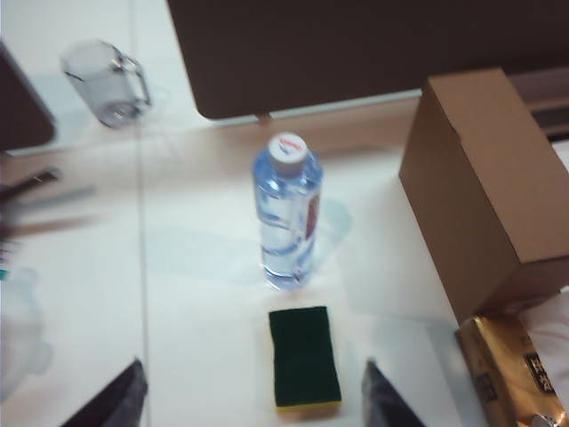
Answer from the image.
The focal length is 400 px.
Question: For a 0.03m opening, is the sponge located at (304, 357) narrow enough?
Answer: No

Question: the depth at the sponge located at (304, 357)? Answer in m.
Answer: Roughly 0.447m

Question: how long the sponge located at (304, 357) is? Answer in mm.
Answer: Roughly 104mm

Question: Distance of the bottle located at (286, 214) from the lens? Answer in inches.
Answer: Roughly 14.3in

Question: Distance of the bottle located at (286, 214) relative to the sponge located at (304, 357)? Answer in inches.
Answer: Roughly 7.1in

